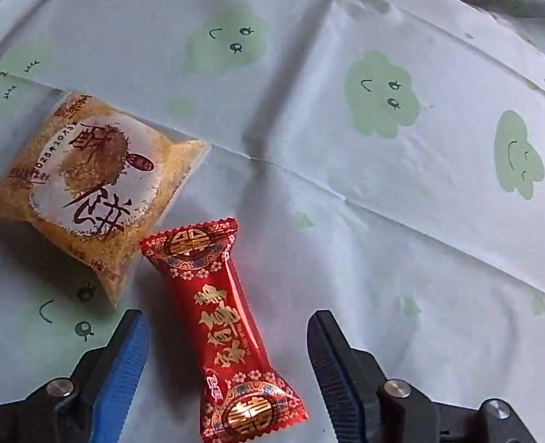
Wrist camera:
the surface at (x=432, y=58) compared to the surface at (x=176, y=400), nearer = the surface at (x=176, y=400)
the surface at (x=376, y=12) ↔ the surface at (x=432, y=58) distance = 2 inches
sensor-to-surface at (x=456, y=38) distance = 9 inches
